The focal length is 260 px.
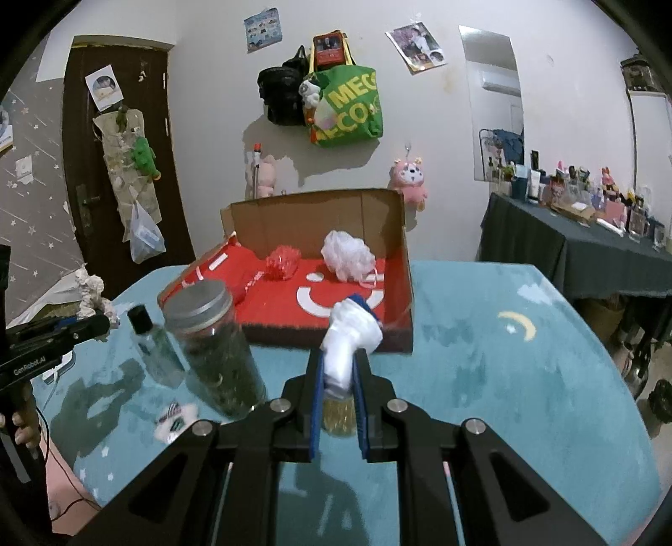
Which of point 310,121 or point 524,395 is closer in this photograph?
point 524,395

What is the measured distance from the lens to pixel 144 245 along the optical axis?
3.387ft

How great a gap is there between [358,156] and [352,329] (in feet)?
3.977

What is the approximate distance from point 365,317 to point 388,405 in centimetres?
5.3

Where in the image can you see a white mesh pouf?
[346,255]

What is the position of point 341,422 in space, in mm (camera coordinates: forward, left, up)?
(189, -3, -106)

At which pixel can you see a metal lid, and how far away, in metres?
(199, 302), 0.167 metres

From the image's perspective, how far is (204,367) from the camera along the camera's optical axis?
17.8 centimetres

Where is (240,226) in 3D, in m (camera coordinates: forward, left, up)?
(0.519, 0.210, 0.141)

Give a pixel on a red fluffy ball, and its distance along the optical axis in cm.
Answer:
[284, 263], 43.5 cm

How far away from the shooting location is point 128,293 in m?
0.497

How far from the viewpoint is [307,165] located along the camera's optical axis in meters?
1.195

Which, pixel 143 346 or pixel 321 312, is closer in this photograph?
pixel 143 346

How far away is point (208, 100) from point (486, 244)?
1.742m

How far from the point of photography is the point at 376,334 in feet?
0.416

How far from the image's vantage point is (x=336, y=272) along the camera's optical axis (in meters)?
0.419

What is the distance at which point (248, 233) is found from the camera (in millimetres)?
525

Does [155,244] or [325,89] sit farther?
[155,244]

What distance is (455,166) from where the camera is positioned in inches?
41.18

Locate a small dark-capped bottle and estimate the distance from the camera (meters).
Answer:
[152, 343], 0.222 meters
